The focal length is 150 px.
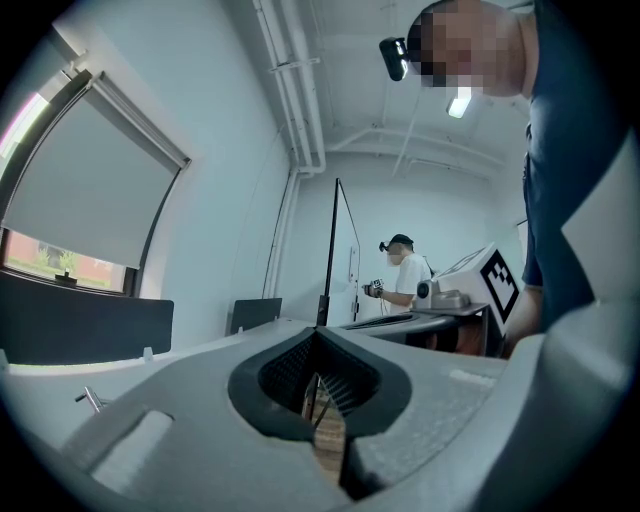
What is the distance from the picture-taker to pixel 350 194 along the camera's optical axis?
79.48 inches

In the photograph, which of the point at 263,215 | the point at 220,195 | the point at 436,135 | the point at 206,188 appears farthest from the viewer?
the point at 436,135

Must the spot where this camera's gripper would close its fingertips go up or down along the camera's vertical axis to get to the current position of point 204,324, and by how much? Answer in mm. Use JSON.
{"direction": "down", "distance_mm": 368}

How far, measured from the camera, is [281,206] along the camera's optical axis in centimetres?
171.9

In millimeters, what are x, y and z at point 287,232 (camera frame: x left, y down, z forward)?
(369, -263, 1773)

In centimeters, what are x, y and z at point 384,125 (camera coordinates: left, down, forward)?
(-96.4, -188.6, 170.1)

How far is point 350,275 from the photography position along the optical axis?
1.082m

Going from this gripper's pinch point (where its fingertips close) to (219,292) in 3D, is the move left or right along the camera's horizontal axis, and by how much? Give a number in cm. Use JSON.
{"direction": "left", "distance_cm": 65.1}

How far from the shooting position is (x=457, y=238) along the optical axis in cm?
172.9

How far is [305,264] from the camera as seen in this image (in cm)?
179.1

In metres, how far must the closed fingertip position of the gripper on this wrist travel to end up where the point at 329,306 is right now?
0.485

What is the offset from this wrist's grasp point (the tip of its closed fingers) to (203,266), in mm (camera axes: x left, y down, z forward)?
(657, 15, 624)

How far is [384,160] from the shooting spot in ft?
7.083

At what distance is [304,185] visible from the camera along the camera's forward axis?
208.6 centimetres

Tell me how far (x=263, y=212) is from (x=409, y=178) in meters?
2.221

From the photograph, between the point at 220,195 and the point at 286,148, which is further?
the point at 286,148

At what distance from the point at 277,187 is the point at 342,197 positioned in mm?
1050

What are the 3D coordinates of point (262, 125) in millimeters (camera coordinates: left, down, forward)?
(508, -1176, 1080)

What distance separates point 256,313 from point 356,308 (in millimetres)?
987

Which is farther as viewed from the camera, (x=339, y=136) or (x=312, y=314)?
(x=339, y=136)

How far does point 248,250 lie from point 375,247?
4.722ft

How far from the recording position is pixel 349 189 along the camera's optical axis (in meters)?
2.041

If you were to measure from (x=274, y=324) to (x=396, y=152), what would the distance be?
281.2 centimetres

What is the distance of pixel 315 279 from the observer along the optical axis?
68.64 inches

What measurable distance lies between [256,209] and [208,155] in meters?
0.606

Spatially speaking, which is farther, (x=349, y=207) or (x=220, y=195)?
(x=349, y=207)

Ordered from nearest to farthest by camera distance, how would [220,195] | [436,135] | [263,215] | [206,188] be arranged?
[206,188], [220,195], [263,215], [436,135]
